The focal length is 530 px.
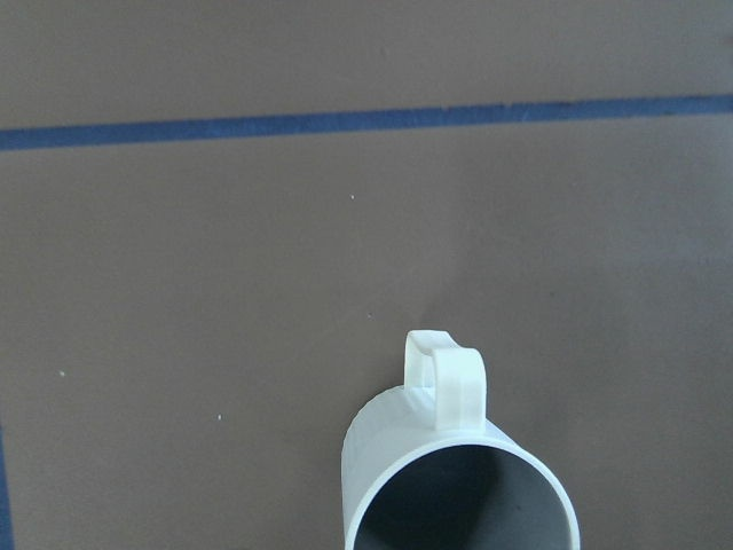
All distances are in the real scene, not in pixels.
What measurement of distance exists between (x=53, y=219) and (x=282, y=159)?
116mm

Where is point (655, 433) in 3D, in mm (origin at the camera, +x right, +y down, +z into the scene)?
(158, 85, 291)

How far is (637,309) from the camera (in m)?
0.291

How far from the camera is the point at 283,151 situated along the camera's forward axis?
27.4 centimetres

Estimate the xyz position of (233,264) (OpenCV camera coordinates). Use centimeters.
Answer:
(-6.8, -0.7, 27.0)

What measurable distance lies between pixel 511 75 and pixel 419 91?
5.1cm

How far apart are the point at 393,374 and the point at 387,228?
7.6 cm

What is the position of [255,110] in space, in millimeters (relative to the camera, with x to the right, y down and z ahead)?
(-57, -86, 274)

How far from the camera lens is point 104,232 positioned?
0.265m

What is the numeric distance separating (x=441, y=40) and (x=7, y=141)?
0.227 m

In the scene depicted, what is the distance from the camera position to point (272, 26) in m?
0.276

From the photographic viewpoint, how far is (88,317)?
0.263 meters

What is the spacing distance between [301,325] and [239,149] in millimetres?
96

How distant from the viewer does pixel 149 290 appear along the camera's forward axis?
10.46 inches

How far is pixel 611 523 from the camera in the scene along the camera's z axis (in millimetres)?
287

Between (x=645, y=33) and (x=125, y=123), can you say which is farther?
(x=645, y=33)

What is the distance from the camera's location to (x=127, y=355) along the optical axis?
26.4 centimetres

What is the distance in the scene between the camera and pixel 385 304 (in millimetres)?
277

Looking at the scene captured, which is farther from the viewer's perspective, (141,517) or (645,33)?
(645,33)

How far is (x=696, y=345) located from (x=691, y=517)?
95mm
